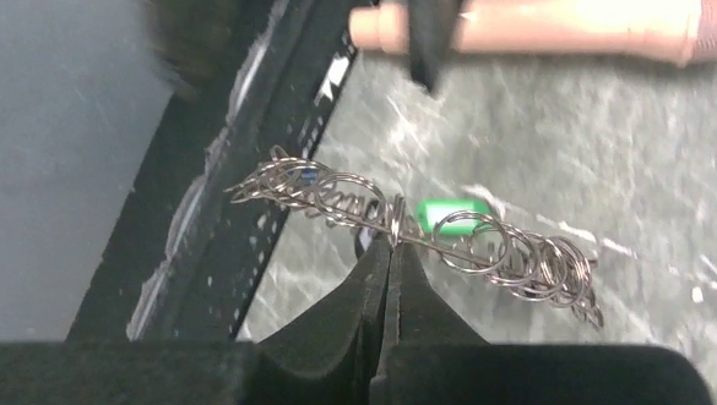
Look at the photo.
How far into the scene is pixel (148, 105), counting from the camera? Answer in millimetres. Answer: 408
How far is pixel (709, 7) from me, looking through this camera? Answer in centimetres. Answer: 26.4
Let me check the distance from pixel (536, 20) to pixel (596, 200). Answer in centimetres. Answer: 11.5
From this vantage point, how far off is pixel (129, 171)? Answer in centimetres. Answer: 40.6
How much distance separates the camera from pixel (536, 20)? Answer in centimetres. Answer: 30.3
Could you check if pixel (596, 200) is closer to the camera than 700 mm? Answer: Yes.
